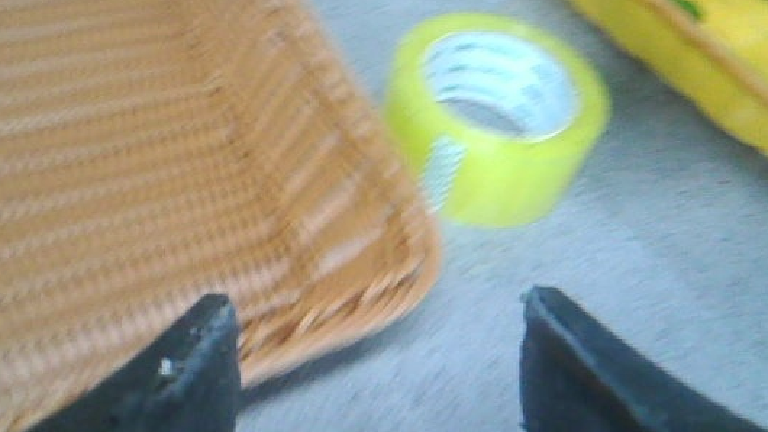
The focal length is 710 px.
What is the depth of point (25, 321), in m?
0.262
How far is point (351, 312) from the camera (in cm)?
23.1
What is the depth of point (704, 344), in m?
0.331
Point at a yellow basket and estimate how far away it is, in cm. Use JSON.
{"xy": [720, 68], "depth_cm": 37.6}
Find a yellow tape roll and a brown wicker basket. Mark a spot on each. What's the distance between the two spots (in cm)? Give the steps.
Yellow tape roll: at (462, 65), depth ≈ 39.8 cm
Brown wicker basket: at (148, 135), depth ≈ 32.8 cm
Offset in the image plane ≈ 15.8 cm
Depth offset = 39.8 - 32.8 = 7.0 cm
Straight-line distance = sqrt(offset in the image plane^2 + depth offset^2) = sqrt(15.8^2 + 7.0^2) = 17.3 cm
